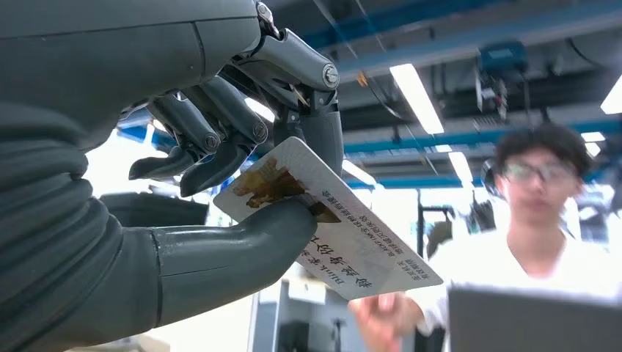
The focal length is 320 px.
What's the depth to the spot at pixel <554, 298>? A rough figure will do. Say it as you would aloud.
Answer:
Twenty-four centimetres
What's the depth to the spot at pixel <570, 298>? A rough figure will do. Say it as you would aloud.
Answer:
Twenty-four centimetres
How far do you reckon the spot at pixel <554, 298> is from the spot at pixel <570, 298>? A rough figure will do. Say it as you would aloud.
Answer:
One centimetre
